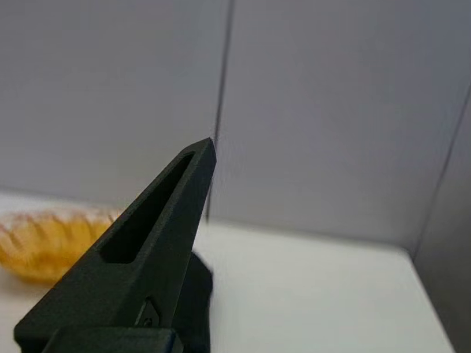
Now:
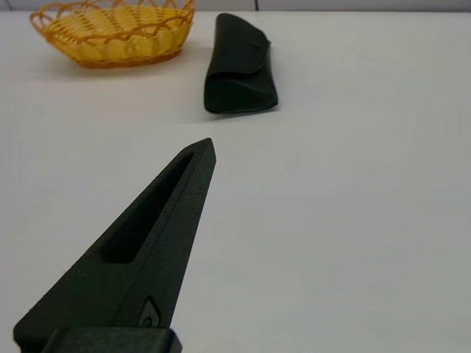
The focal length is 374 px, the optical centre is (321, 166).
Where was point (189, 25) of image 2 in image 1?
hidden
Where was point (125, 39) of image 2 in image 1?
hidden
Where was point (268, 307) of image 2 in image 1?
out of view
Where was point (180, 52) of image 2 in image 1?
hidden
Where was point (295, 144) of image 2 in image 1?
out of view
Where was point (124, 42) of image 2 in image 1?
hidden
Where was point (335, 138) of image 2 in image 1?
out of view
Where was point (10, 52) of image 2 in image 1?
out of view
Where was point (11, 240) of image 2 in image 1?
out of view
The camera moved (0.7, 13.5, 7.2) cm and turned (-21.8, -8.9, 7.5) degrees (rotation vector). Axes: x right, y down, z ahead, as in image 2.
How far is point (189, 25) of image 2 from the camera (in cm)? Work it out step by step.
In image 1: hidden, so can't triangulate
Depth by eye ≈ 43.8 cm
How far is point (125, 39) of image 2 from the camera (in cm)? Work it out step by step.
In image 1: hidden, so can't triangulate
Depth by eye ≈ 39.8 cm
